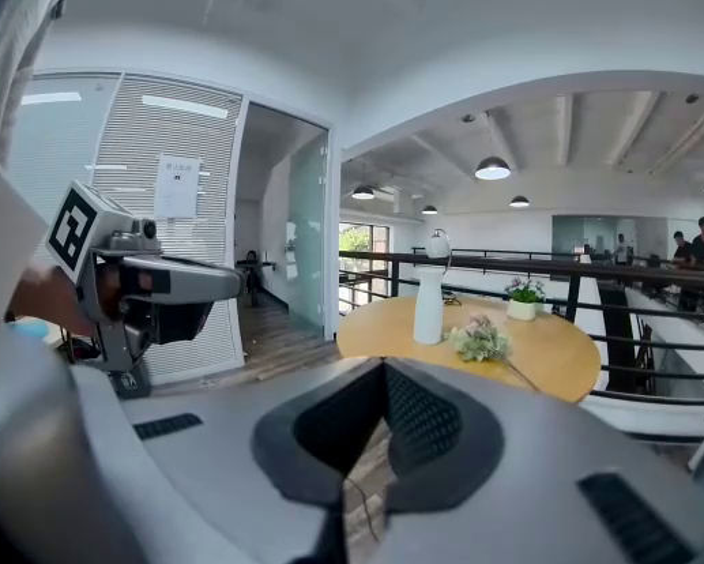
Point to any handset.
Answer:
I don't see any handset in this image.
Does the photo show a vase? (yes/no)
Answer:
yes
